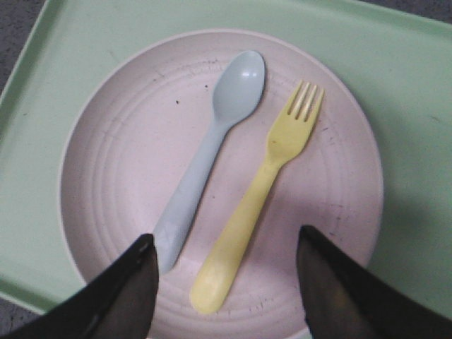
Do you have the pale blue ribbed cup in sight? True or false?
False.
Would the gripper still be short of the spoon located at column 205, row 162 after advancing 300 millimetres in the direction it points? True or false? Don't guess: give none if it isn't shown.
False.
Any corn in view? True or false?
False.
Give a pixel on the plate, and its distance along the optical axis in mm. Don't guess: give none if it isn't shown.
column 113, row 176, 235 millimetres
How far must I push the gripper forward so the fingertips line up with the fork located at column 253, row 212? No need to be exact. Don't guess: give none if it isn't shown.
Around 95 millimetres.
